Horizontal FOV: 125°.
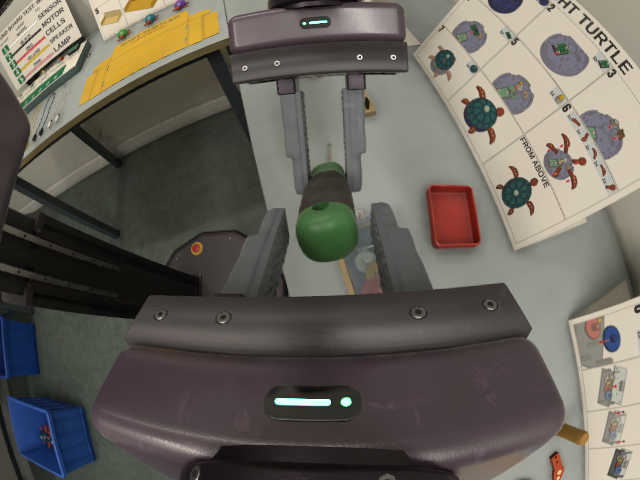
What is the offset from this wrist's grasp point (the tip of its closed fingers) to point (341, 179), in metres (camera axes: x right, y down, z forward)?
(0.008, -0.027, 0.018)

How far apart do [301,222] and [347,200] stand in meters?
0.030

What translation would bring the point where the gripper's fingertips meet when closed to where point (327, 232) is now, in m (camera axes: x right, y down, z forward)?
(-0.001, 0.007, -0.023)

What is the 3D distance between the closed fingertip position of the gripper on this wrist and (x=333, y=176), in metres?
0.036

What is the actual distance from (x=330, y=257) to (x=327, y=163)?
9.4 centimetres

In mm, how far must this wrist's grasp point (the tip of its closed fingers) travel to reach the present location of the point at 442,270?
272

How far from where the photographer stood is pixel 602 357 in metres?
0.267

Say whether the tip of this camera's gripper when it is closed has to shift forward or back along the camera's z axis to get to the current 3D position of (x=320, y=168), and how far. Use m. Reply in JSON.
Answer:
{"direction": "forward", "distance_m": 0.049}

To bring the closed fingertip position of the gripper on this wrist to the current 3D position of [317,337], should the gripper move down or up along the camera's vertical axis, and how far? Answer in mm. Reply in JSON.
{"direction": "down", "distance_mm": 34}

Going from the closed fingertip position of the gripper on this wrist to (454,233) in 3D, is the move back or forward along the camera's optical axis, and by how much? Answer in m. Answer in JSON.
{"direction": "forward", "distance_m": 0.222}

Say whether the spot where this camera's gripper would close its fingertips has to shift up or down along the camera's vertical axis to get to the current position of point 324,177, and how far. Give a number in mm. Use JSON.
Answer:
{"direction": "up", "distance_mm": 29}

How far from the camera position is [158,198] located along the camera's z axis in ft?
4.517

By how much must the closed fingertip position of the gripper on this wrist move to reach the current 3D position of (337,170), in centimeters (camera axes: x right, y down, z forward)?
(0.7, -3.9, 4.2)

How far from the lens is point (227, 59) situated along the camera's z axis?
119.5cm

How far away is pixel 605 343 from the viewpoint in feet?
0.870

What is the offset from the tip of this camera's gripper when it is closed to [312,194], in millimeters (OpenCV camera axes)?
(-9, -15, 1)

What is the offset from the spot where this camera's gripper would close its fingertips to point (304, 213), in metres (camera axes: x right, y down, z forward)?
(-0.013, -0.003, -0.016)

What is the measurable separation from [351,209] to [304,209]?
0.025m

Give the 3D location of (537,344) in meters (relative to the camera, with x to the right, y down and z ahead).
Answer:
(0.321, 0.154, 0.330)

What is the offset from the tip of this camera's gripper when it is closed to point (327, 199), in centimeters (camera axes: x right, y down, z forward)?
(-0.1, -1.0, -1.1)
